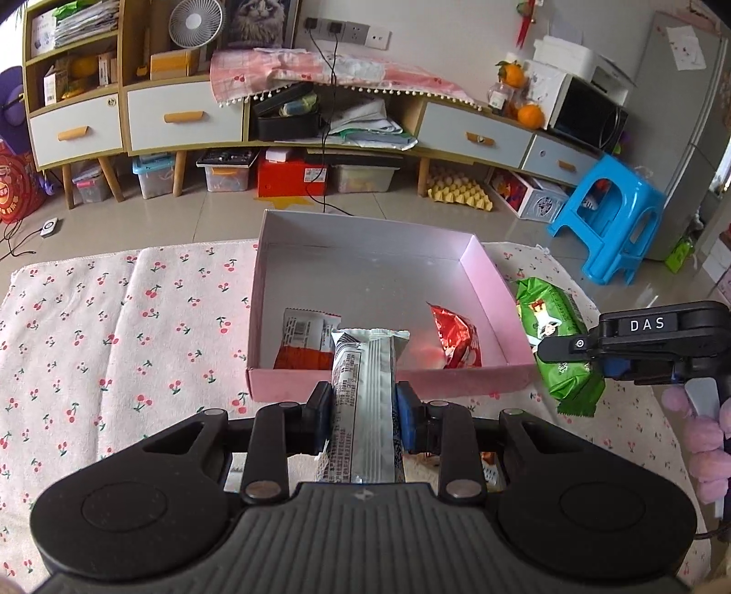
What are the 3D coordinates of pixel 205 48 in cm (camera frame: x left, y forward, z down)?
(49.2, 74.3, -82.1)

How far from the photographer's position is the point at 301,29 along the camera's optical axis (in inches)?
32.81

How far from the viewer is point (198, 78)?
2.276 ft

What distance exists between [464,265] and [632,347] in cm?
28.9

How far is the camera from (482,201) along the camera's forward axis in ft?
4.150

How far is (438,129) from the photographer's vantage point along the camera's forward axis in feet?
3.265

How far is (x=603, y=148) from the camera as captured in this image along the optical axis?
42.97 inches

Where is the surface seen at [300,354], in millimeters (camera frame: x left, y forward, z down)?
(48, 263, 35)

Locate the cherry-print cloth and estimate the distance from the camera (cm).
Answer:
(114,319), 26.0 cm

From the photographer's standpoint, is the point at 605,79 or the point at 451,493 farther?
the point at 605,79

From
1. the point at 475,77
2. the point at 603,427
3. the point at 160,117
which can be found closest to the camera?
the point at 603,427

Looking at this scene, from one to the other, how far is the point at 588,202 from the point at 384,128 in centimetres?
105.8

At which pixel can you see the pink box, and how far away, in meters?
[494,283], 0.358 meters

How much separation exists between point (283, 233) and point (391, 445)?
29.7 cm

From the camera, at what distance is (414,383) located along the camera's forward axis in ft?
0.824

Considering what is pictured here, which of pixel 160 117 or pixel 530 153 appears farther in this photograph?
pixel 530 153

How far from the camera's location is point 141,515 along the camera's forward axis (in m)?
0.044

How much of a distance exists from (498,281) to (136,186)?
3.916 feet

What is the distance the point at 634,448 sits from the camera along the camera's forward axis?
26.8 centimetres
